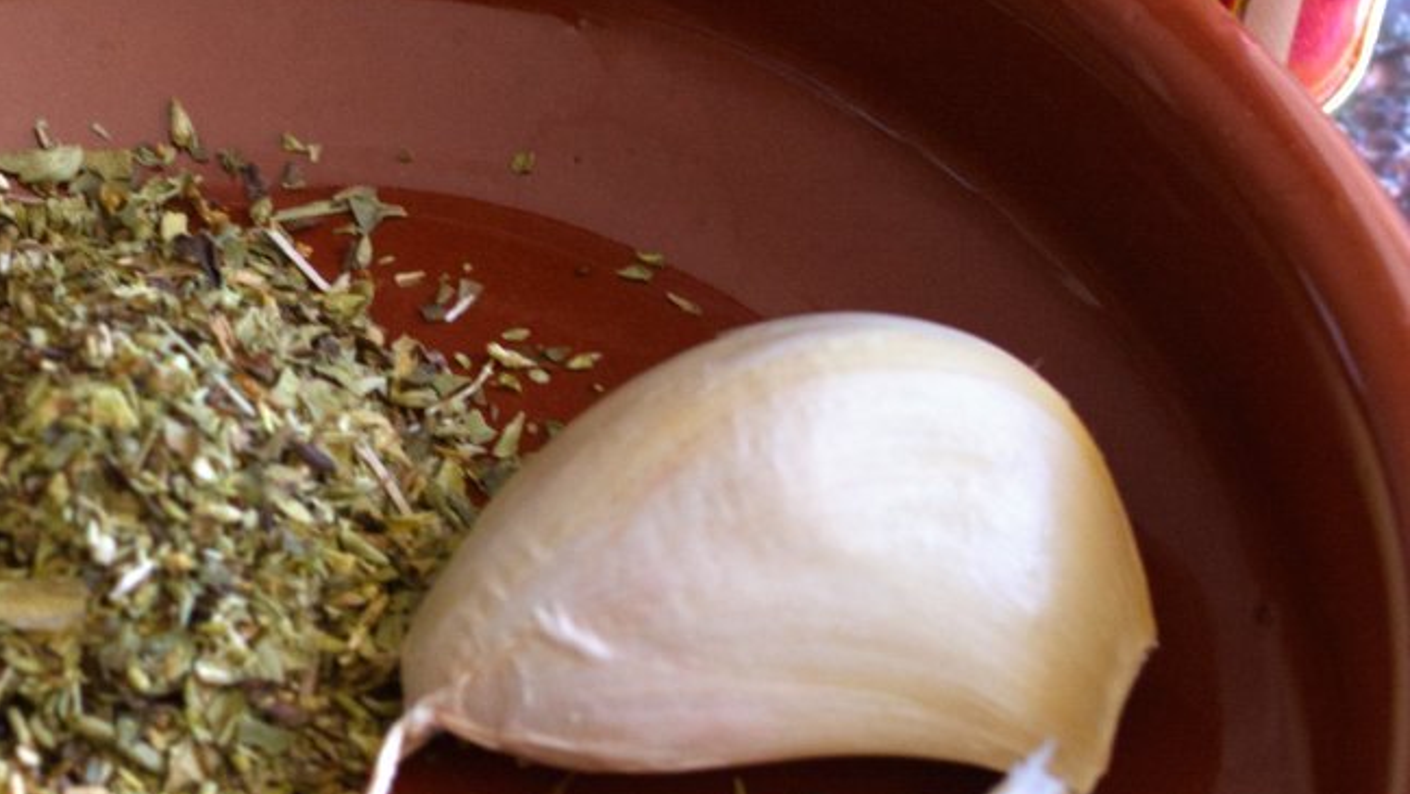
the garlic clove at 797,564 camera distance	238 millimeters
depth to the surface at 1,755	240 millimeters
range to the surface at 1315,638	239 millimeters
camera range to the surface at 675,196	263 millimeters
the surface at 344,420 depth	251 millimeters
